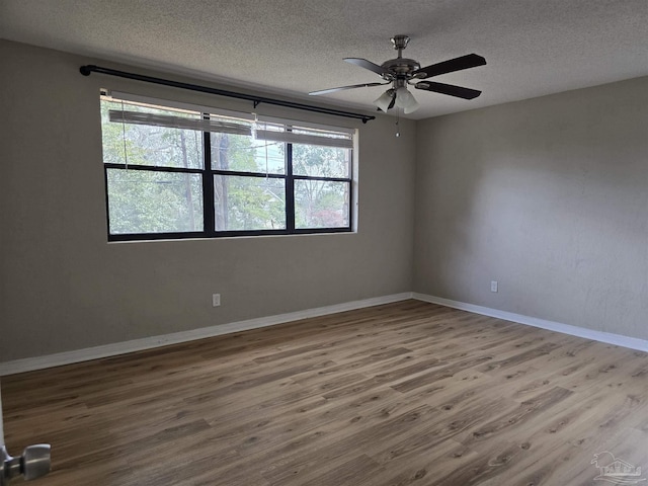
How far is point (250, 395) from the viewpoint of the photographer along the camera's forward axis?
2.80 meters

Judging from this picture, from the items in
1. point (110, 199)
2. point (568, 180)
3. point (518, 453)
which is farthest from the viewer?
point (568, 180)

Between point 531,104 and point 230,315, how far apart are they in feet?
12.7

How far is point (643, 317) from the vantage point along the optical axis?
3695 mm

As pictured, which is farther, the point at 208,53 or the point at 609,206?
the point at 609,206

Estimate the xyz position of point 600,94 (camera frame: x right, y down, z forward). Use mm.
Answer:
(2618, -1402, 3861)

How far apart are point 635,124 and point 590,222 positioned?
941mm

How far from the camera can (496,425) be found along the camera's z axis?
243cm

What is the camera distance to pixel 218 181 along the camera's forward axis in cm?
399

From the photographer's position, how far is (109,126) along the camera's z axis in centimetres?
341

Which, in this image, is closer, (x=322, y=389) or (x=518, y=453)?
(x=518, y=453)

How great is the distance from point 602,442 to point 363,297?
10.4 feet

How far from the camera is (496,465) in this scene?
2.06 m

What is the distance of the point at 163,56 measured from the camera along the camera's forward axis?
126 inches

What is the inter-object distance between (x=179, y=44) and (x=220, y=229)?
1.71 m

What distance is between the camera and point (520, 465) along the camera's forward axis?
206cm

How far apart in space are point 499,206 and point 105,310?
420 centimetres

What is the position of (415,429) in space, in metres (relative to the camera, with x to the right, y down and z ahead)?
(0.53, 1.09, 2.38)

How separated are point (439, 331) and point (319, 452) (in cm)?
240

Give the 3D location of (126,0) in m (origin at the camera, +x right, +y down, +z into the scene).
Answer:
(-1.13, -1.39, 2.34)

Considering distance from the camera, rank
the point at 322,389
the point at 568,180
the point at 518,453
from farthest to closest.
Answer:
the point at 568,180, the point at 322,389, the point at 518,453

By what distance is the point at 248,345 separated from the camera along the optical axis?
3760 millimetres

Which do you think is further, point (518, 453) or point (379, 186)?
point (379, 186)
